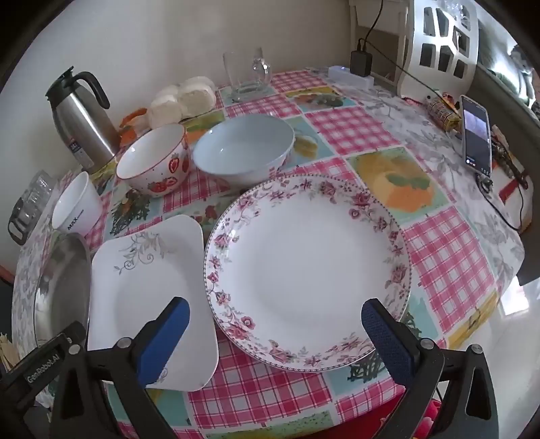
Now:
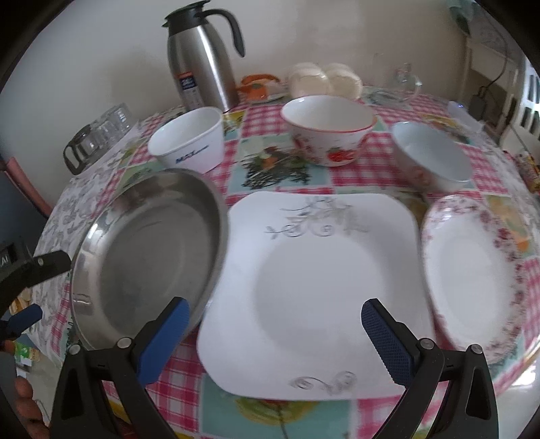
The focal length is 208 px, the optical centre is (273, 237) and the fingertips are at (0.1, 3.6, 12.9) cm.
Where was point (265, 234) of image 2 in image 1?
[115, 272]
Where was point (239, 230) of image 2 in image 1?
[100, 274]
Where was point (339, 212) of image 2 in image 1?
[153, 241]
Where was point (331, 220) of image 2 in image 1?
[151, 248]
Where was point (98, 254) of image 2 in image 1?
[45, 311]
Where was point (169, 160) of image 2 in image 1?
[64, 229]
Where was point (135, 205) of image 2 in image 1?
[57, 267]
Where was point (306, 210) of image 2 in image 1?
[133, 246]
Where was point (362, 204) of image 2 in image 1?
[167, 229]
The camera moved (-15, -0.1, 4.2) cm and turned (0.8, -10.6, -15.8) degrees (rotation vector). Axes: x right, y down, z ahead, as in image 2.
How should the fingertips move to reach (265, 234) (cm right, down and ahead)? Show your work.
Match in image 1: (115, 272)
Lens distortion: too large to triangulate
Estimated depth ≈ 18.5 cm
Right of the camera = (x - centre x) × depth / focal length = (265 - 273) × 18.5 / 208 = -0.7 cm
Down from the camera = (y - centre y) × depth / focal length = (234 - 237) × 18.5 / 208 = -0.3 cm
Offset = (right, down, depth) - fingertips = (-0.7, -0.3, 18.5) - (0.1, 3.6, 12.9) = (-0.8, -3.9, 5.6) cm
Between the fingers? no
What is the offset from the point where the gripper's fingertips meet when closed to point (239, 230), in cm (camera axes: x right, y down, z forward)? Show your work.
Match in image 1: (100, 274)
Lens distortion: too large to triangulate
Estimated depth ≈ 17.7 cm
Right of the camera = (x - centre x) × depth / focal length = (239 - 273) × 17.7 / 208 = -2.9 cm
Down from the camera = (y - centre y) × depth / focal length = (230 - 237) × 17.7 / 208 = -0.6 cm
Offset = (right, down, depth) - fingertips = (-2.9, -0.6, 17.7) - (0.1, 3.6, 12.9) = (-3.0, -4.2, 4.8) cm
Between the fingers? no
